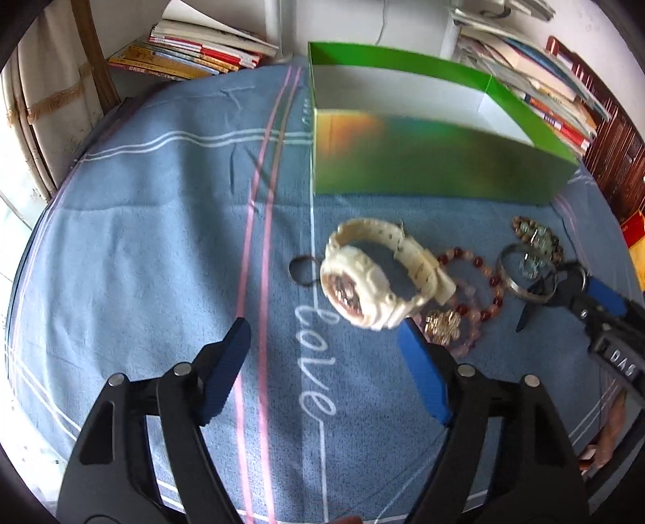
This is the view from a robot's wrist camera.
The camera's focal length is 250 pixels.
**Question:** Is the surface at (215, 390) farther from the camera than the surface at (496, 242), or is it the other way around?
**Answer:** the surface at (496, 242)

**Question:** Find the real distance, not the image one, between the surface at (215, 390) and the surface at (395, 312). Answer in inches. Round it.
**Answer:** 3 inches

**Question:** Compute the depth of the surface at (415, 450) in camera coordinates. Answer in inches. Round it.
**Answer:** 4 inches

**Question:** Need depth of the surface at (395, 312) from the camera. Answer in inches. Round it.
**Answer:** 5 inches

